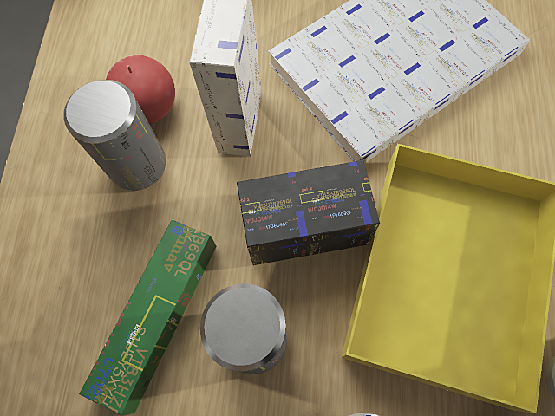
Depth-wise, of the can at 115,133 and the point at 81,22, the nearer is the can at 115,133.
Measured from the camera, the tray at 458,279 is 0.503 m away.
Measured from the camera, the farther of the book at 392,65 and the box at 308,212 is the book.
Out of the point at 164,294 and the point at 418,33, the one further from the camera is the point at 418,33.
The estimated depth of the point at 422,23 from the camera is 0.583 m.
